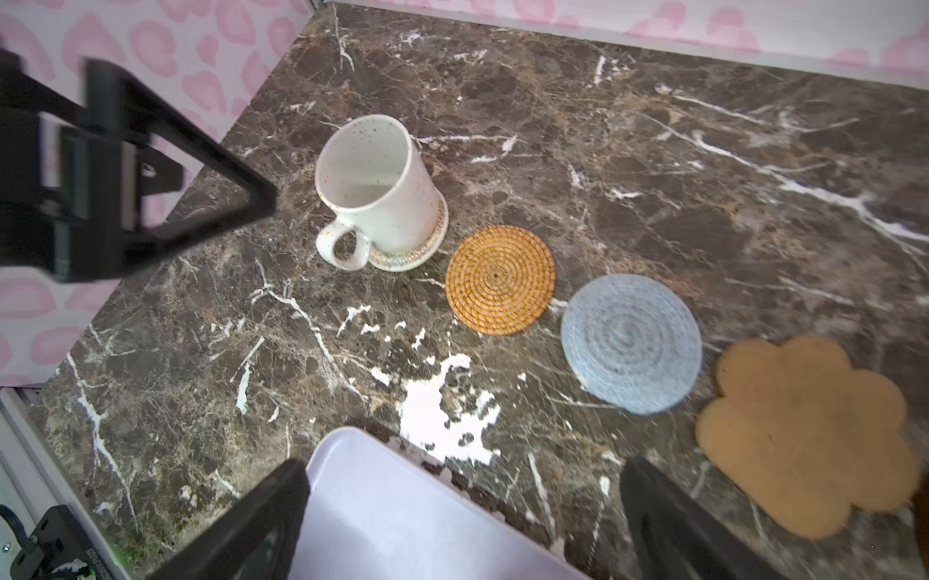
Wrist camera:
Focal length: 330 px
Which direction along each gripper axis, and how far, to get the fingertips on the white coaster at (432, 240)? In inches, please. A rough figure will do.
left: 1 in, down: 1 in and forward: 11 in
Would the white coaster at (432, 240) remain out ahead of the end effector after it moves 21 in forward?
no
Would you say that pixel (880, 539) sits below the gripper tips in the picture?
yes
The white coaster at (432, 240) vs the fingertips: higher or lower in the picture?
higher
